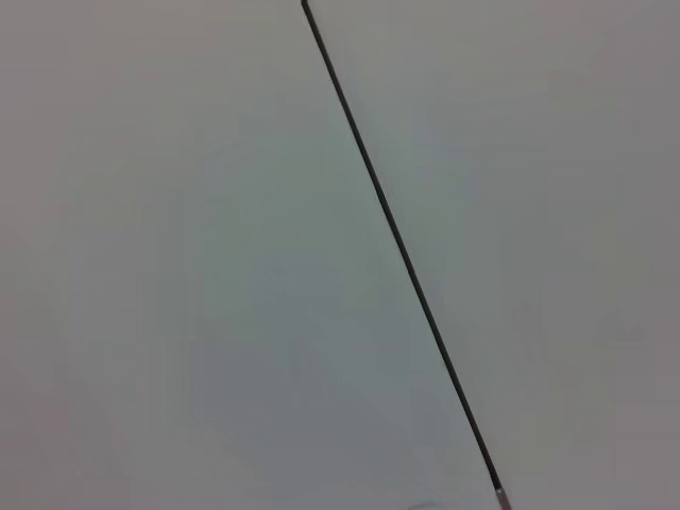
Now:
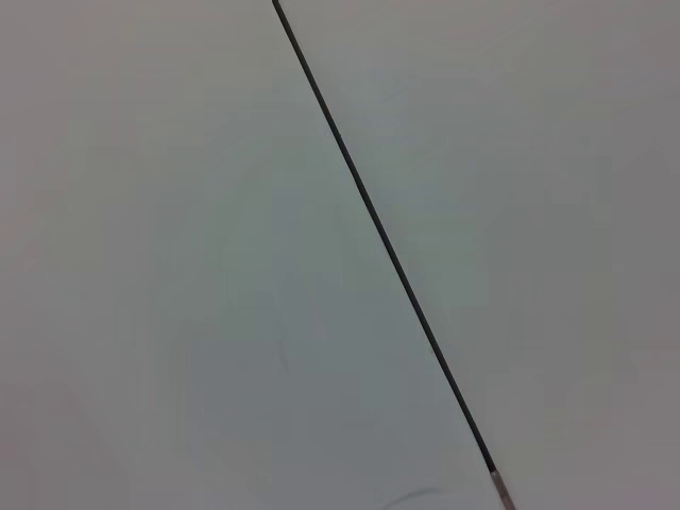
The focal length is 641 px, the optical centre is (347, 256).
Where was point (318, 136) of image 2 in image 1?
[341, 143]
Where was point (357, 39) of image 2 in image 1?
[385, 48]
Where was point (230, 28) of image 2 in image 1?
[259, 31]
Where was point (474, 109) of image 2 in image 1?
[499, 125]
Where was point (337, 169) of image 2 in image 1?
[358, 177]
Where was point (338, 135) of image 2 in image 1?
[361, 143]
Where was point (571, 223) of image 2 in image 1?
[591, 244]
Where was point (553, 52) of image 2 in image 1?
[582, 71]
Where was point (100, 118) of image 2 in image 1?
[126, 114]
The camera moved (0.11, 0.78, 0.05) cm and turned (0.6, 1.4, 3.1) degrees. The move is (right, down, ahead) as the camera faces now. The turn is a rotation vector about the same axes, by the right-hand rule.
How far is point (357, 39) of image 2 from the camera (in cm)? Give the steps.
Same point in image 1: (385, 48)
Lens distortion: small
With the camera's turn undone = (385, 48) rotated by (-0.6, -1.4, -3.1) degrees = (358, 54)
Disparity in y = 54 − 39 = 15 px
Pixels from centre = 54 − 256 = -202 px
Depth = (focal length × move down − pixels from centre × move ahead) ÷ disparity = (641 × 0.78 − (-202) × 0.05) ÷ 15 = (499.98 − (-10.1)) ÷ 15 = 510.08 ÷ 15 = 34.0 cm
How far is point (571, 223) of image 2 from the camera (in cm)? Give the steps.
Same point in image 1: (591, 244)
Lens distortion: small
With the camera's turn undone = (591, 244) rotated by (-0.6, -1.4, -3.1) degrees = (572, 238)
Disparity in y = 238 − 223 = 15 px
Pixels from centre = 238 − 256 = -18 px
Depth = (focal length × move down − pixels from centre × move ahead) ÷ disparity = (641 × 0.78 − (-18) × 0.05) ÷ 15 = (499.98 − (-0.9)) ÷ 15 = 500.88 ÷ 15 = 33.4 cm
